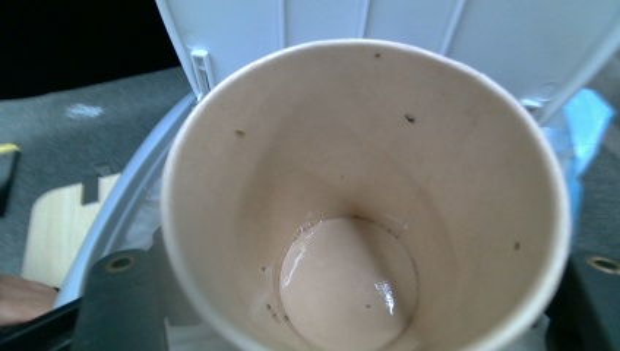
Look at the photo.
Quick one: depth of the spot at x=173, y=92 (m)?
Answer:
About 1.424 meters.
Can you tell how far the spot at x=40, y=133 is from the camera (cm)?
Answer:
About 130.8 centimeters.
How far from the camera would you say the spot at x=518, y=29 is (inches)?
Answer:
About 4.5 inches.
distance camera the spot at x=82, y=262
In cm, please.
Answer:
About 12.0 centimeters.
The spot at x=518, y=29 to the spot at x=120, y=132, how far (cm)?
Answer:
About 148.3 centimeters.
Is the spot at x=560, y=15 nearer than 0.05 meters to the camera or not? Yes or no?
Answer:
No.
